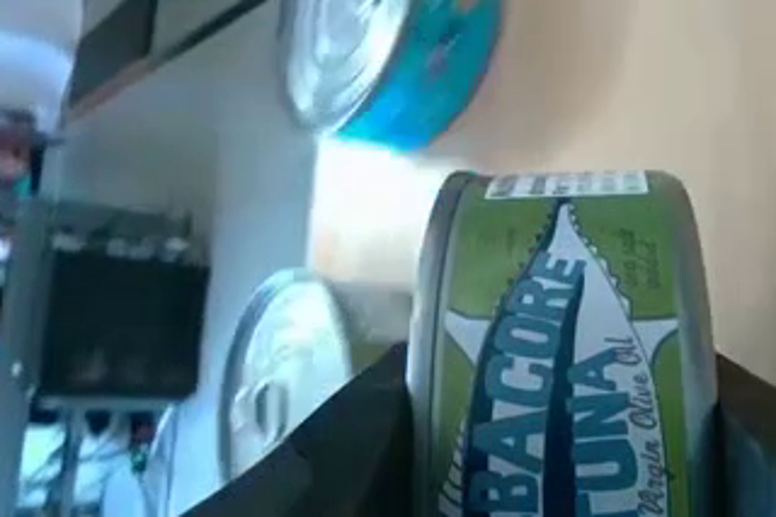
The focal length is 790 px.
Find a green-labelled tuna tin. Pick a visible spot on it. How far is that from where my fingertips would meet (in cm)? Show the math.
Where the fingertips would meet: pixel (545, 383), depth ≈ 11.0 cm
Green-labelled tuna tin: pixel (561, 358), depth ≈ 8.2 cm
Forward = object depth − fingertip depth = 8.2 − 11.0 = -2.8 cm
Right of the fingertips ≈ -0.1 cm
Down from the fingertips ≈ -0.7 cm
Total distance = √(forward² + right² + down²) = √((-2.8)² + (-0.1)² + (-0.7)²) = 2.9 cm
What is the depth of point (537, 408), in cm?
8.1
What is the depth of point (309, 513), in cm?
6.0
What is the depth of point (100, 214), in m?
2.711
